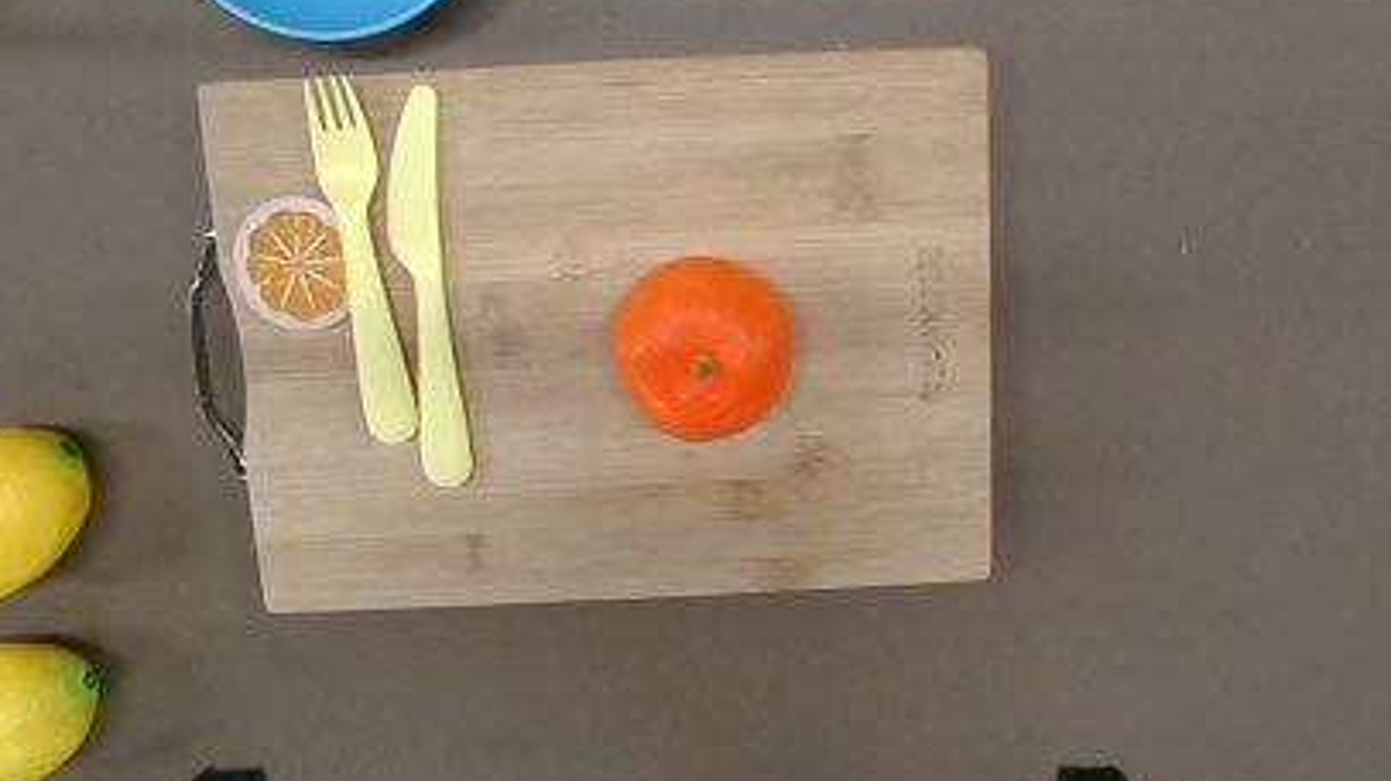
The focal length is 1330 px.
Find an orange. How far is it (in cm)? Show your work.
Pixel: (697, 330)
Opposite edges: (700, 258), (700, 440)
Size in the image = 440 - 258 = 182 px
Physical size ≈ 7.3 cm
Distance = focal length · physical size / size in the image = 1330 · 7.3 / 182 = 53.3 cm
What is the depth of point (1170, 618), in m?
0.62
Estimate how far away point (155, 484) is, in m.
0.59
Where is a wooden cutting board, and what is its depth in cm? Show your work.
Pixel: (827, 169)
Opposite edges: (240, 346), (986, 314)
Size in the image = √((986 - 240)² + (346 - 314)²) = 747 px
Physical size ≈ 32.3 cm
Distance = focal length · physical size / size in the image = 1330 · 32.3 / 747 = 57.5 cm
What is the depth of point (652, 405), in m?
0.53
